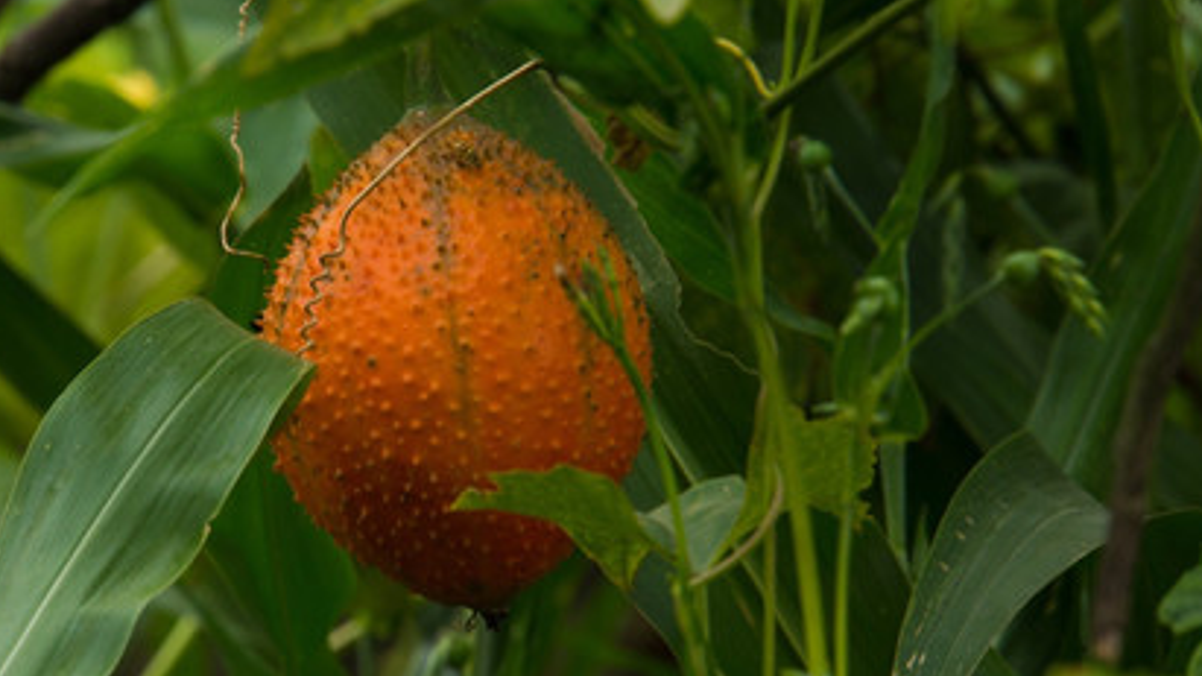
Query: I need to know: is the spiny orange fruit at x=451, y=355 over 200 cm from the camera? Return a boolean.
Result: False
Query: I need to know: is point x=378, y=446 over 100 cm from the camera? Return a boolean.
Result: False
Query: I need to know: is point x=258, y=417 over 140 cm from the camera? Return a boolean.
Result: False
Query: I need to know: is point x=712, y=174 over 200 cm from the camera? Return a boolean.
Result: False
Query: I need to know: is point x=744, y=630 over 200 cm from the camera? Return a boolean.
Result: False
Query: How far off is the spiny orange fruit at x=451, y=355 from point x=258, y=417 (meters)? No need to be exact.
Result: 0.06
